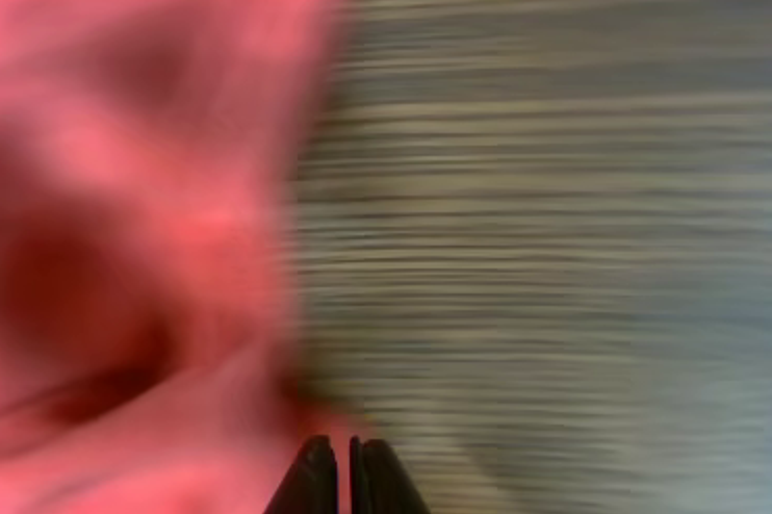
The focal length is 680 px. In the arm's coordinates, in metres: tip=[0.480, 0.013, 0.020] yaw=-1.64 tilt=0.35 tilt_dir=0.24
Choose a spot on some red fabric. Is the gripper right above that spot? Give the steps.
Red fabric: at (15, 23)
Going straight down, the gripper lands at: (375, 395)
Offset right in the picture: about -0.067 m
Offset up in the picture: about 0.067 m
Picture right, in the arm's axes = (cos(yaw), sin(yaw)) = (cos(-1.64), sin(-1.64)) = (-0.069, -0.998)
Picture up, in the arm's axes = (-sin(yaw), cos(yaw)) = (0.998, -0.069)
Move = offset right * picture right + offset up * picture up = -0.067 * (-0.069, -0.998) + 0.067 * (0.998, -0.069) = (0.071, 0.062) m
Goal = tip + move = (0.480, 0.013) + (0.071, 0.062) = (0.551, 0.075) m
Distance to move = sqrt(0.071^2 + 0.062^2) = 0.094 m
Lined up (within 0.02 m)? 0.094 >= 0.02, so no
